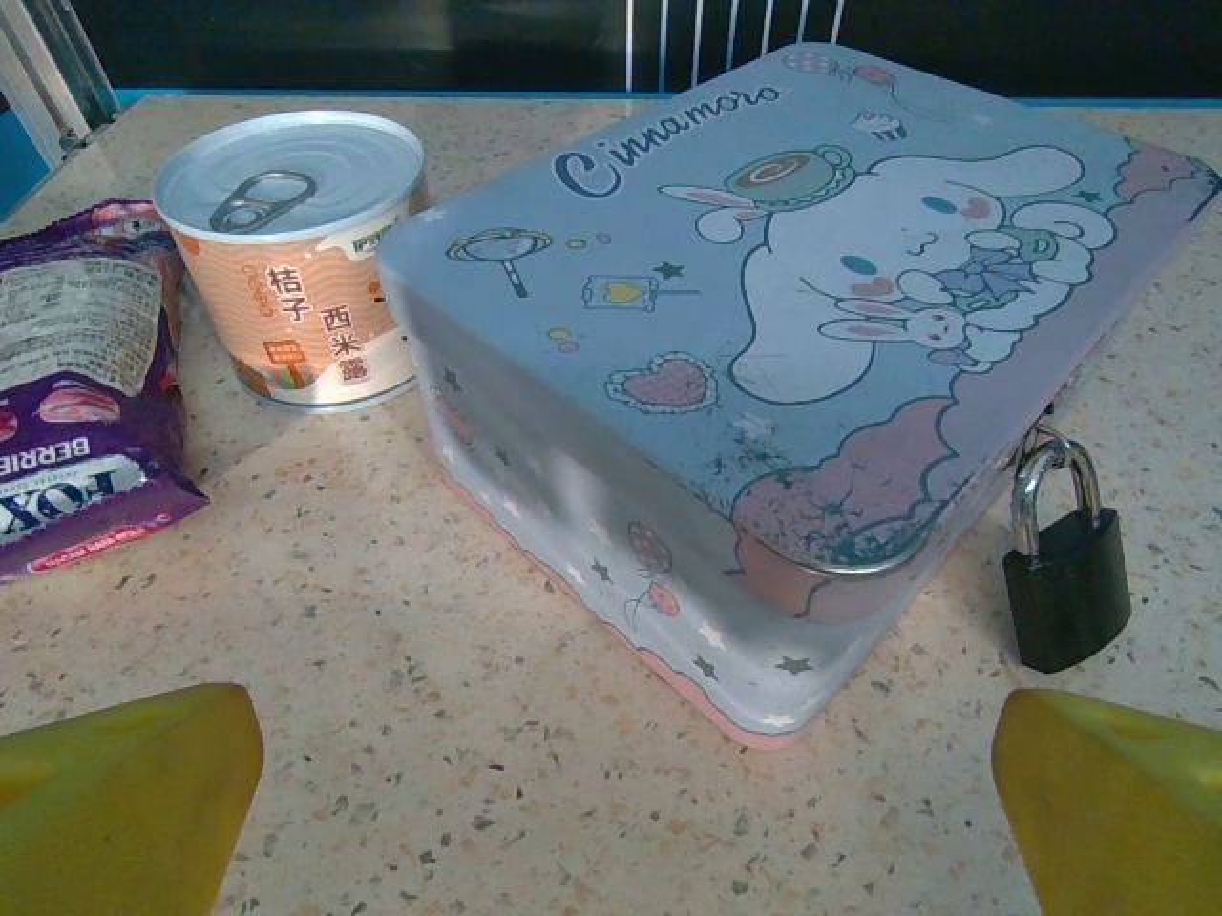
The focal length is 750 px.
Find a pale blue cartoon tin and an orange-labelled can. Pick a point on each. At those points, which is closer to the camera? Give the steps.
Pale blue cartoon tin: at (764, 344), depth ≈ 13.9 cm
Orange-labelled can: at (296, 249), depth ≈ 19.3 cm
Comparison: 13.9 < 19.3
Answer: pale blue cartoon tin
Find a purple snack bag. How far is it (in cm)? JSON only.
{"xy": [79, 458], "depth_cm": 18.2}
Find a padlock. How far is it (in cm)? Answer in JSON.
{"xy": [1066, 575], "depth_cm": 16.4}
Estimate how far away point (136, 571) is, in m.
0.195
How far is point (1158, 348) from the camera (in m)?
0.253
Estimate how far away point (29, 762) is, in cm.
7.1
